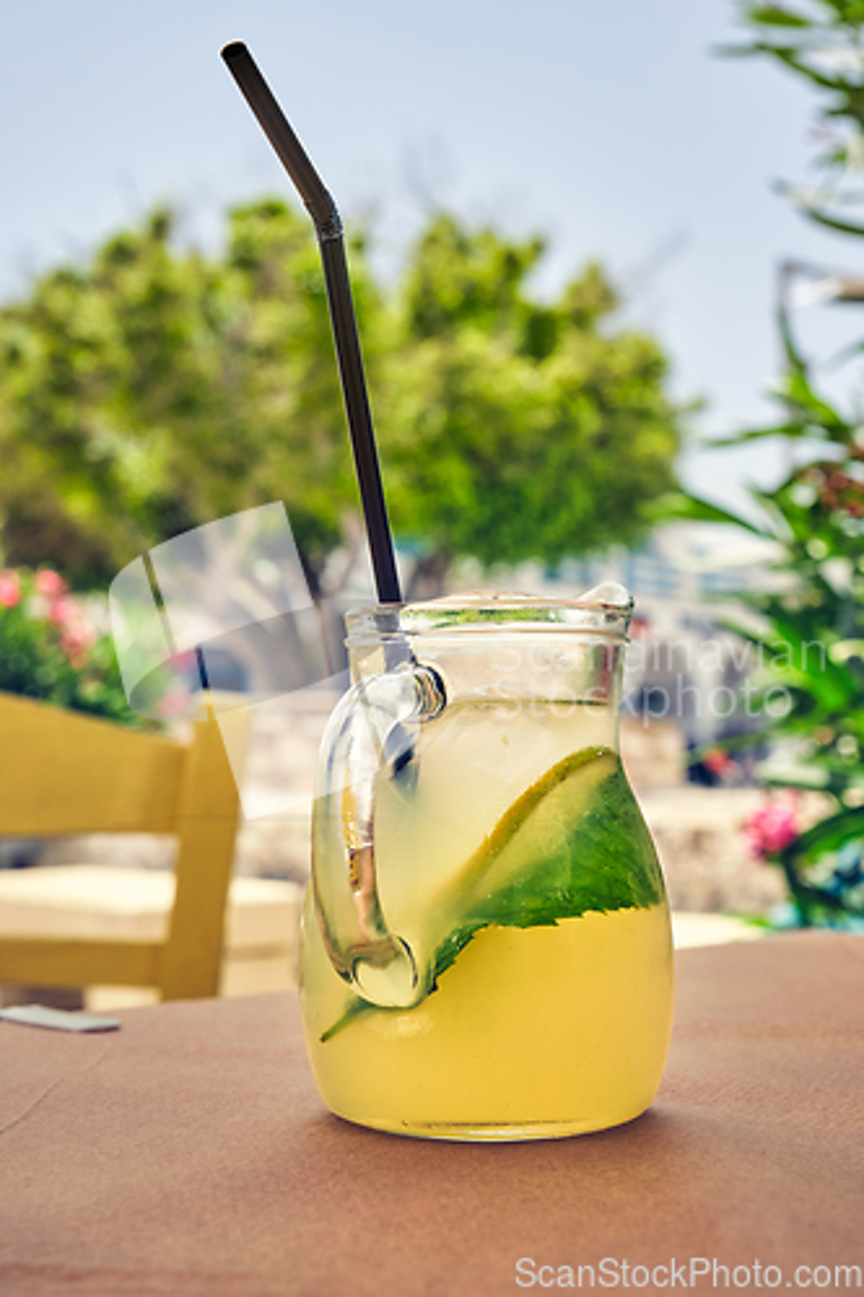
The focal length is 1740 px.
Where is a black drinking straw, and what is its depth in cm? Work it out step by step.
Position in the image: (338, 307)
Endpoints: (240, 42), (400, 603)
Apparent span = sqrt((400 - 240)**2 + (603 - 42)**2) = 583 px
Real span ~ 14.5 cm
Depth = focal length * real span / apparent span = 1740 * 14.5 / 583 = 43.3 cm
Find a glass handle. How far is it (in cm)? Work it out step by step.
Position in the image: (351, 831)
Endpoints: (359, 994), (377, 675)
Apparent span = sqrt((377 - 359)**2 + (994 - 675)**2) = 320 px
Real span ~ 7.4 cm
Depth = focal length * real span / apparent span = 1740 * 7.4 / 320 = 40.2 cm
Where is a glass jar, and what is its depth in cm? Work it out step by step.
Position in the image: (483, 878)
Endpoints: (478, 597), (489, 1137)
Apparent span = sqrt((489 - 478)**2 + (1137 - 597)**2) = 540 px
Real span ~ 12.9 cm
Depth = focal length * real span / apparent span = 1740 * 12.9 / 540 = 41.6 cm
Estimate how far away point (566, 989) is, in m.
0.41
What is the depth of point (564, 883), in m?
0.42
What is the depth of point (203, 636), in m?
0.51
